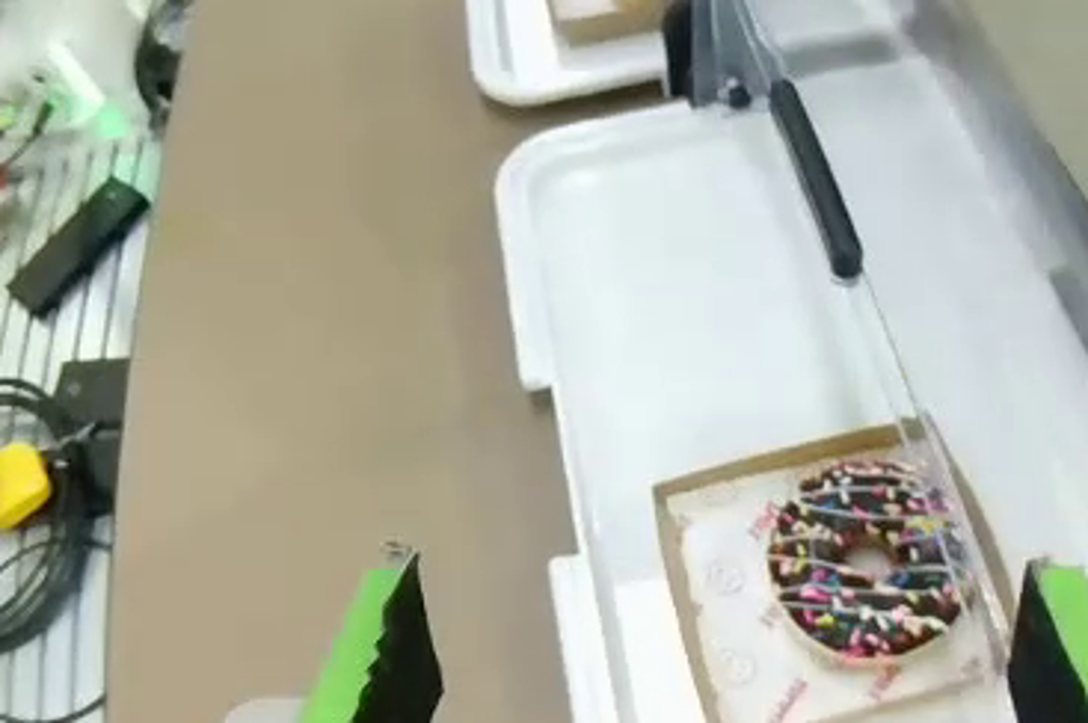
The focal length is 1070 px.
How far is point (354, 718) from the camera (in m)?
0.112
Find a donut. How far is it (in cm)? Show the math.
Pixel: (873, 505)
Edge pixels: (769, 576), (950, 549)
Span in the image = sqrt((950 - 769)**2 + (576 - 549)**2) = 183 px
Real span ~ 8.1 cm
Distance = focal length * real span / span in the image = 1070 * 8.1 / 183 = 47.4 cm
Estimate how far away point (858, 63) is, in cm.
67.5
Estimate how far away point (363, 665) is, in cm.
12.0
